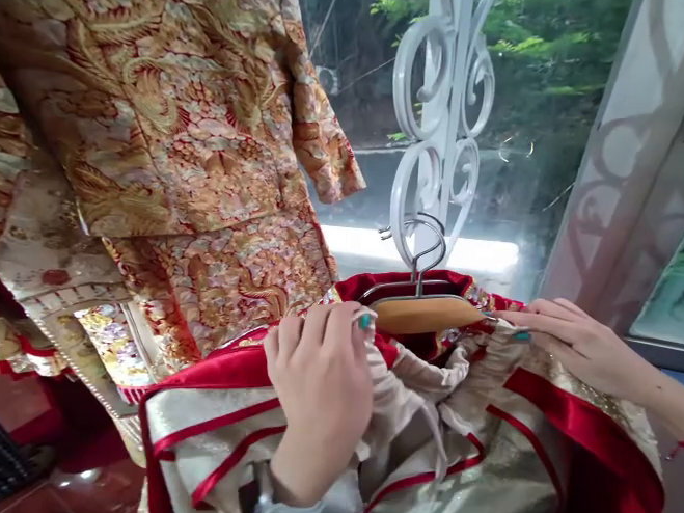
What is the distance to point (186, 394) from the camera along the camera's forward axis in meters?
0.246

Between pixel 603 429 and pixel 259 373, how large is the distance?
0.952 feet

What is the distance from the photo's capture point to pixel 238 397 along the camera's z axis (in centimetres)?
25.1

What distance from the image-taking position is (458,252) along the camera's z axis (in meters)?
1.137

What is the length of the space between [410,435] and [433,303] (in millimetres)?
215

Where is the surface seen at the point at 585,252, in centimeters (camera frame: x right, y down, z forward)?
(41.7, -0.8, 56.2)

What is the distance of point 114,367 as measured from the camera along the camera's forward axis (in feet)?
1.909

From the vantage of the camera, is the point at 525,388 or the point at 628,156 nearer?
the point at 525,388

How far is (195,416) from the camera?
236mm

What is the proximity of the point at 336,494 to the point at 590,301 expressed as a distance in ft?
1.919

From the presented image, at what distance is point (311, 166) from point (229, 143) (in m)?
0.192

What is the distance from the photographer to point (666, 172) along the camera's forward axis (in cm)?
45.2

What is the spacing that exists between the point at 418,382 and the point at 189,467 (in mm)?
198

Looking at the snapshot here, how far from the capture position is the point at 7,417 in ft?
5.210

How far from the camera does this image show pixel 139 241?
0.420 m

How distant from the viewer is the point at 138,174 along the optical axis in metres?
0.379

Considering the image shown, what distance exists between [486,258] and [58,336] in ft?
3.745

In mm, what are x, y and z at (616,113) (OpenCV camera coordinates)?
(364, -250, 449)

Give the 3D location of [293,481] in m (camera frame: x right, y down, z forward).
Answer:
(-0.030, 0.184, 0.193)
